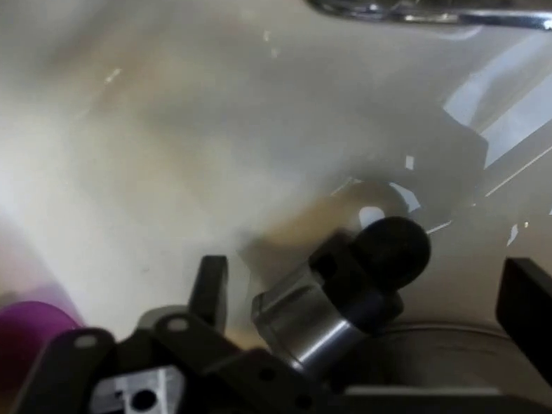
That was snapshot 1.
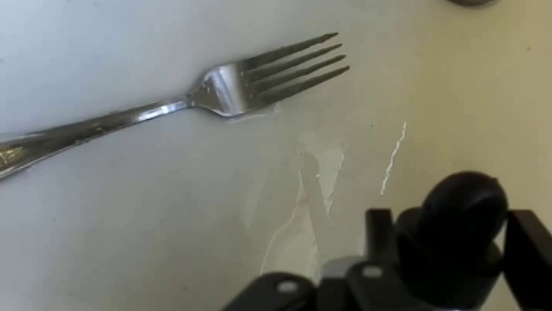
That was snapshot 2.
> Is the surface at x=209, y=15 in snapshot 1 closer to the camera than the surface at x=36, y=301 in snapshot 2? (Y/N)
Y
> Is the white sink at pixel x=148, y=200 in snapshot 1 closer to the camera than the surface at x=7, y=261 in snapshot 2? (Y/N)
Y
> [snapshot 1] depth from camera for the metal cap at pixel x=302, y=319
approximately 17.3 cm
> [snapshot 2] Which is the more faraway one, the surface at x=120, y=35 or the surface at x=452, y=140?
the surface at x=452, y=140
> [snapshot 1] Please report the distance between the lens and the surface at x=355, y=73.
approximately 17.0 cm
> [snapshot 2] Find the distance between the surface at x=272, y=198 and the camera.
approximately 30.0 cm
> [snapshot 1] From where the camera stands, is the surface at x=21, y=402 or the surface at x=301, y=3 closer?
the surface at x=21, y=402
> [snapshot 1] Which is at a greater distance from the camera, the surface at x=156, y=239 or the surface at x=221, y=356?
the surface at x=156, y=239
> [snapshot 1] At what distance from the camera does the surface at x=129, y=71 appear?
approximately 16.9 cm
